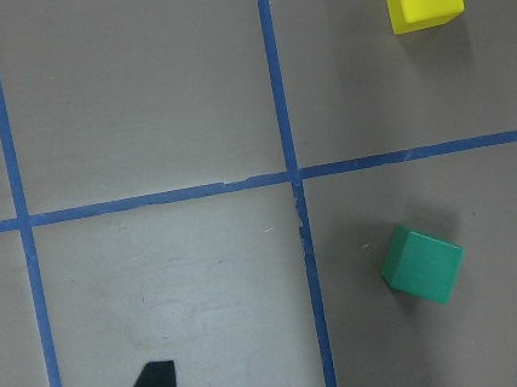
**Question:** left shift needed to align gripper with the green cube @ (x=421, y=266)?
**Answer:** Nope.

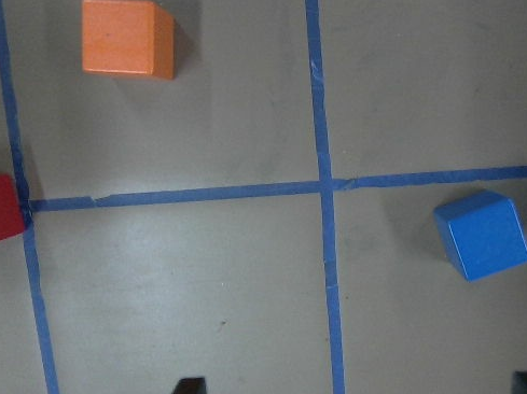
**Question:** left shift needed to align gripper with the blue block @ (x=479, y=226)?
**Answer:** Nope.

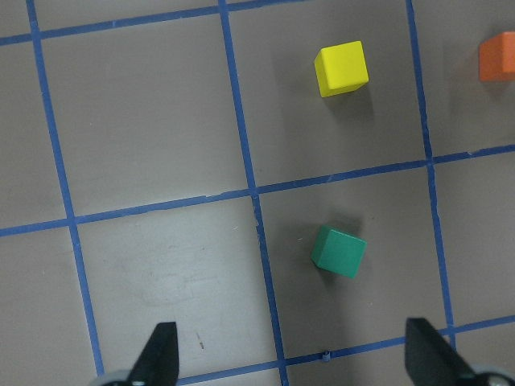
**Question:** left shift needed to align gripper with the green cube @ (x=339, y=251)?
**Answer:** Nope.

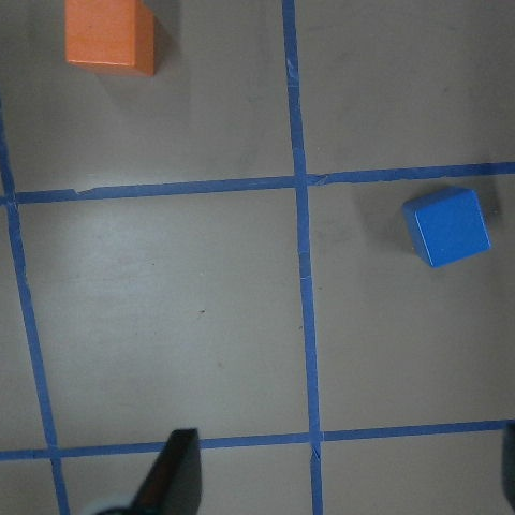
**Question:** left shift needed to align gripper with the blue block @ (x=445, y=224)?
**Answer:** Nope.

